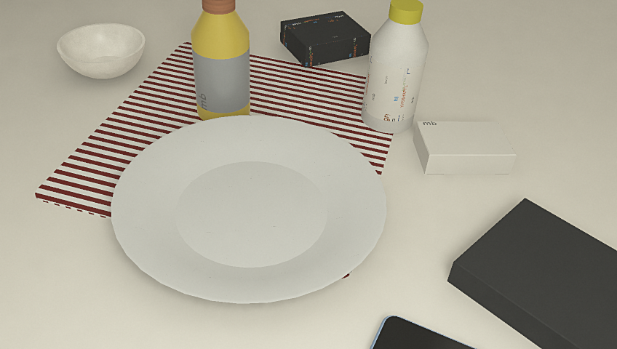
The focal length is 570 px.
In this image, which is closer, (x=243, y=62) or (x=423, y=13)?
(x=243, y=62)

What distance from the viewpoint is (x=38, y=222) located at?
464 mm

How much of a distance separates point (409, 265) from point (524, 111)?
0.276m

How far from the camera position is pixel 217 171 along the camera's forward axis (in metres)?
0.514

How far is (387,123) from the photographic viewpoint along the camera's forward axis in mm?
574

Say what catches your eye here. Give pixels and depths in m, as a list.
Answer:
- bowl (102,49): 0.661 m
- bottle (221,61): 0.528 m
- box (324,38): 0.668 m
- plate (249,209): 0.481 m

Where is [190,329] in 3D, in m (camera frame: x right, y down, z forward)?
(-0.081, 0.107, 0.396)

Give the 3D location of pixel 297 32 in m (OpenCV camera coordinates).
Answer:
(-0.012, -0.168, 0.677)

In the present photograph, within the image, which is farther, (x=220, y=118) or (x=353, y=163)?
(x=220, y=118)

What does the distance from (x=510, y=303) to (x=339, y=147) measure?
0.203 m

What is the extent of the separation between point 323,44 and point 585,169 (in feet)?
1.013

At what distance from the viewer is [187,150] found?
1.702 feet

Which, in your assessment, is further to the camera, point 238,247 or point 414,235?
point 414,235

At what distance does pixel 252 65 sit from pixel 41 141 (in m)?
0.246

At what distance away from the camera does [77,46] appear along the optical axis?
0.645 m

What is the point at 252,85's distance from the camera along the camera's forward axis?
63.5 centimetres

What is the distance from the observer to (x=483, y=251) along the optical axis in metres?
0.434

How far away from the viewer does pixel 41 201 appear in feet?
1.580
